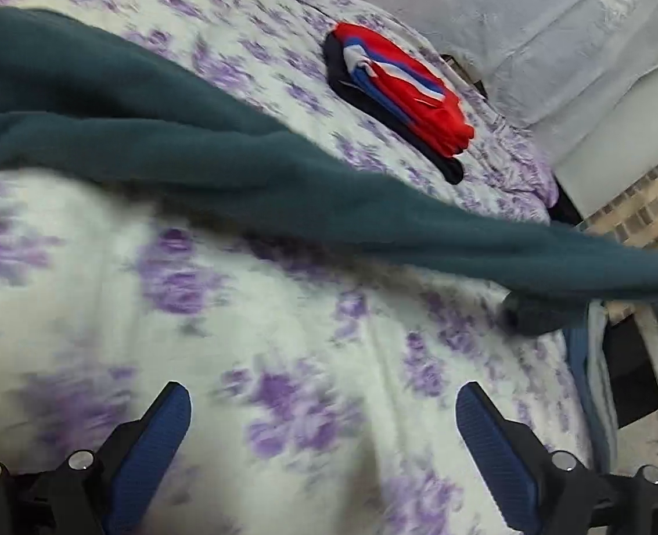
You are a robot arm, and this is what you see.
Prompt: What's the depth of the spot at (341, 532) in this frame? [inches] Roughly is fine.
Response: 5 inches.

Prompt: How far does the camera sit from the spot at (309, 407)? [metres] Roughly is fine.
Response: 0.14 metres.

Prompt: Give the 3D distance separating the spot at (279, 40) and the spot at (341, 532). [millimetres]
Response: 473 millimetres.

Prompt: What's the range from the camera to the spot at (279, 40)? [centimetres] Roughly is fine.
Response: 38 centimetres.

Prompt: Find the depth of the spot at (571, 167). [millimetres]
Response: 985 millimetres.

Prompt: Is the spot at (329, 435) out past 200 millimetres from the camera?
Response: No.

